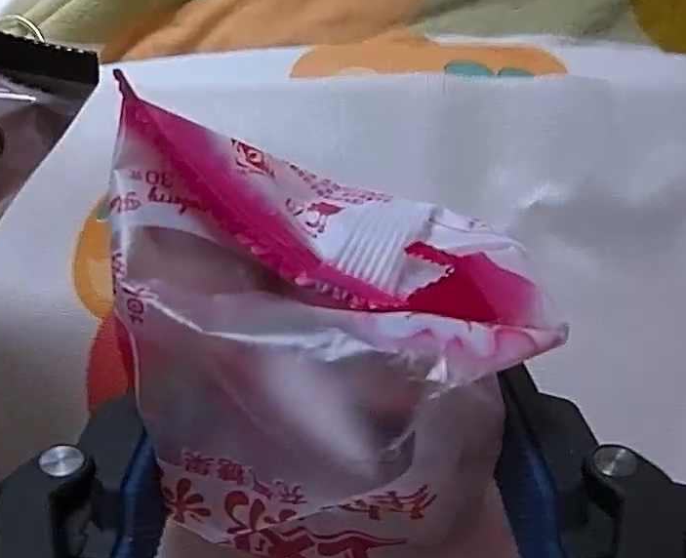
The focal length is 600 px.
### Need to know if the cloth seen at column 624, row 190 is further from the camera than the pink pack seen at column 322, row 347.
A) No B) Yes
B)

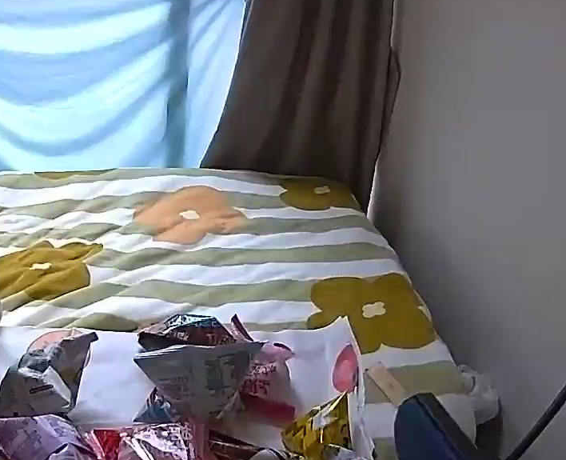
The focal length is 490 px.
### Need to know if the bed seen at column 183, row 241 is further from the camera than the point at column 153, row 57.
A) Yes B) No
B)

